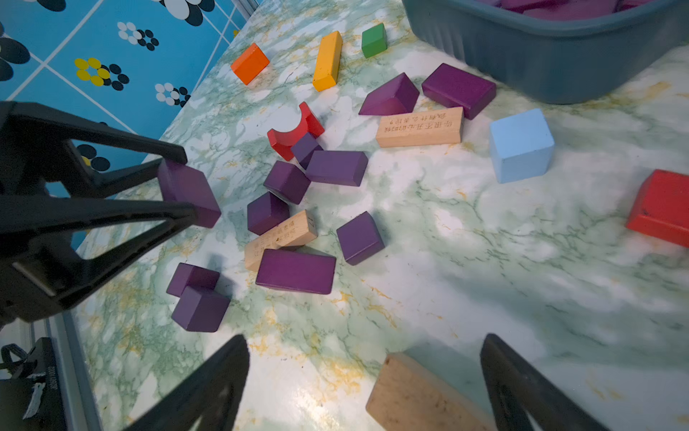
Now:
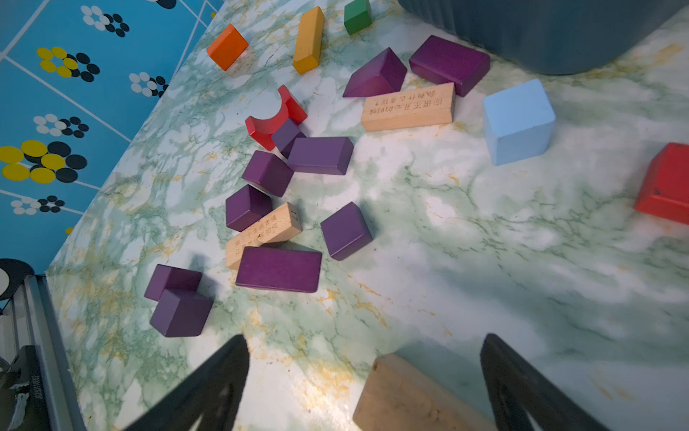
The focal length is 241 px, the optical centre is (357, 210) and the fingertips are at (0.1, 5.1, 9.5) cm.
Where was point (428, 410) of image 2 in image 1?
[436, 401]
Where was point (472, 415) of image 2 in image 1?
[475, 409]
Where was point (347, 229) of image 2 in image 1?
[361, 236]
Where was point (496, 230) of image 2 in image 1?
[500, 242]
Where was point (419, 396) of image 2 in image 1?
[428, 389]
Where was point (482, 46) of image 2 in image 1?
[489, 75]
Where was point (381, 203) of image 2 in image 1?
[393, 213]
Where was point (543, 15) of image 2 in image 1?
[543, 53]
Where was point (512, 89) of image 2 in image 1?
[517, 116]
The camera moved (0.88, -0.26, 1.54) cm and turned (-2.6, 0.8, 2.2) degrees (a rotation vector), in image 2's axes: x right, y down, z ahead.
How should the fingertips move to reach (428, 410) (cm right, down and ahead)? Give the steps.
Same point in image 1: (436, 401)
Lens distortion: small
Without the rotation = (436, 401) rotated by (2.6, -0.8, -2.2) degrees = (437, 380)
Shift in y = 380 − 410 = -30 px
Pixels from centre = 380 − 210 = 170 px
Depth = (focal length × move down − pixels from centre × move ahead) ÷ shift = (241 × (-0.26) − 170 × 1.54) ÷ (-30) = (-62.66 − 261.8) ÷ (-30) = -324.46 ÷ (-30) = 10.8 cm
Right of the camera ≈ 3.2 cm
Down from the camera ≈ 8.4 cm
Offset = (right, down, depth) − fingertips = (3.2, 8.4, 10.8) − (0.1, 5.1, 9.5) = (3.1, 3.3, 1.3) cm
Between the fingers? no
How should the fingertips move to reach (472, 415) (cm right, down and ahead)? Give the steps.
Same point in image 1: (475, 409)
Lens distortion: small
Without the rotation = (475, 409) rotated by (2.6, -0.8, -2.2) degrees = (474, 386)
Shift in y = 386 − 415 = -29 px
Pixels from centre = 386 − 210 = 176 px
Depth = (focal length × move down − pixels from centre × move ahead) ÷ shift = (241 × (-0.26) − 176 × 1.54) ÷ (-29) = (-62.66 − 271.04) ÷ (-29) = -333.7 ÷ (-29) = 11.5 cm
Right of the camera ≈ 5.4 cm
Down from the camera ≈ 9.1 cm
Offset = (right, down, depth) − fingertips = (5.4, 9.1, 11.5) − (0.1, 5.1, 9.5) = (5.3, 4.0, 2.0) cm
Between the fingers? no
